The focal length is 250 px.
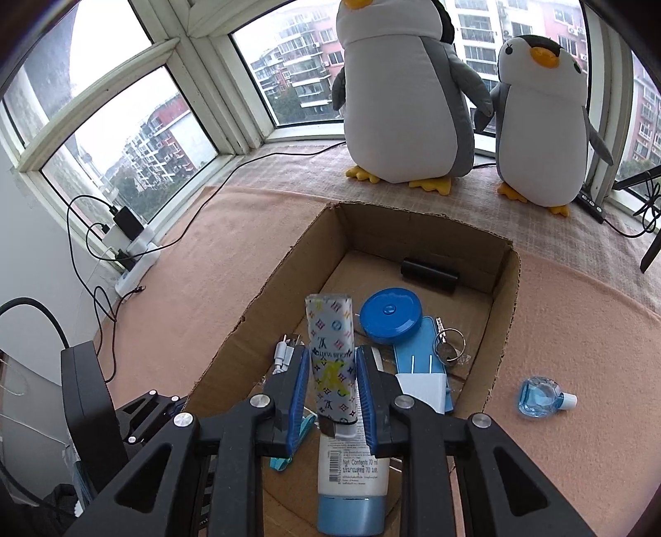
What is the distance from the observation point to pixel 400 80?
0.20 meters

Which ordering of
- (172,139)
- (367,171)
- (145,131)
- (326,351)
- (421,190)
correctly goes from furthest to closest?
(172,139) > (145,131) > (367,171) > (421,190) > (326,351)

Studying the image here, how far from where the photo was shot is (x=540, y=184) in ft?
0.66

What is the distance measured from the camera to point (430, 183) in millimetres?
290

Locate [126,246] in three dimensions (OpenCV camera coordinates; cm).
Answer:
(-40.7, -8.0, 38.0)

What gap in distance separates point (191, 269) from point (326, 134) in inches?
14.04

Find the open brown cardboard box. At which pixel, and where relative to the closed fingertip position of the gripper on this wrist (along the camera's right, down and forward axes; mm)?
[506,313], offset (111, -19, 7)

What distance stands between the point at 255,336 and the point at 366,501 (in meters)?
0.15

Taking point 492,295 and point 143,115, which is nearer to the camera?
point 492,295

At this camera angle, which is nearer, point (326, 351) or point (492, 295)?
point (326, 351)

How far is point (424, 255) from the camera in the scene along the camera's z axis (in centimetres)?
21.5

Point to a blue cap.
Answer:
(351,515)

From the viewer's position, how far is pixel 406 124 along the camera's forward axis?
9.39 inches

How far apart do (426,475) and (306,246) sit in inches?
7.65

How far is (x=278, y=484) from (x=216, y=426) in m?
0.15

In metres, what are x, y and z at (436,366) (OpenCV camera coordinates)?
(0.078, 0.059, 0.172)

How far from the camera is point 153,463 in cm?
4.6

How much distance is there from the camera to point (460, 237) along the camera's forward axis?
0.18 metres

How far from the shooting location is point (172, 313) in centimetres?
31.5
